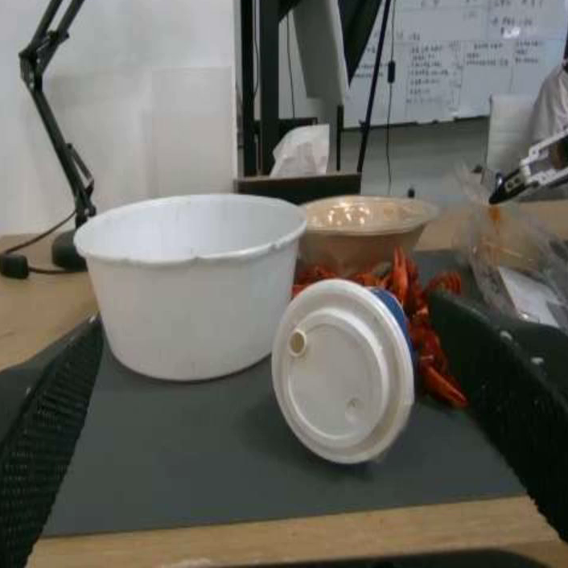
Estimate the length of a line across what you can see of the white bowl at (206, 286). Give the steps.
Physical size ≈ 17.3 cm
Edges: (95, 292), (291, 283)
Size in the image = √((291 - 95)² + (292 - 283)²) = 196 px
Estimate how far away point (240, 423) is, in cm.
29.0
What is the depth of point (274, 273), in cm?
33.0
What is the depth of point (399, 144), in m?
2.731
